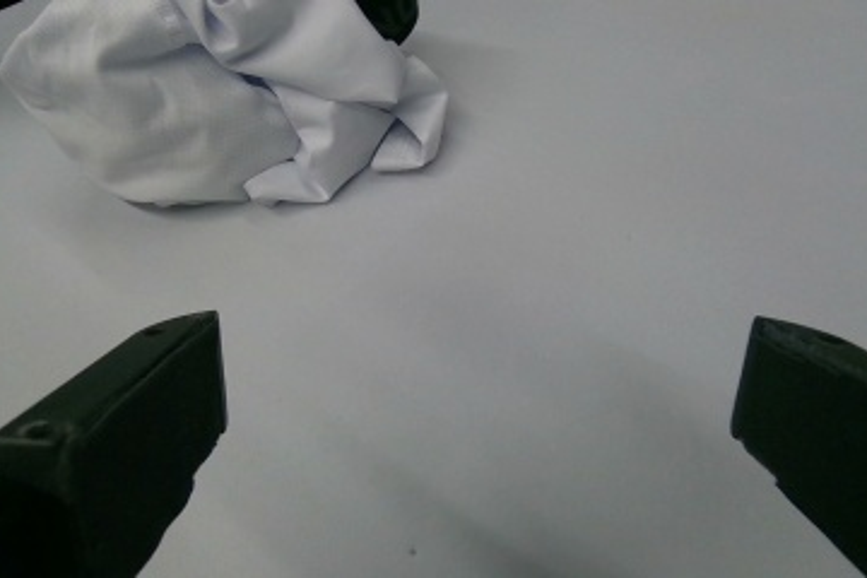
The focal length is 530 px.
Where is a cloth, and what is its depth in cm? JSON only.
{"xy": [227, 102], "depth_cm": 22.0}
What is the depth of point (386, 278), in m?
0.205
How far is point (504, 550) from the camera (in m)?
0.139
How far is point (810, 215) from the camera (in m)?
0.193
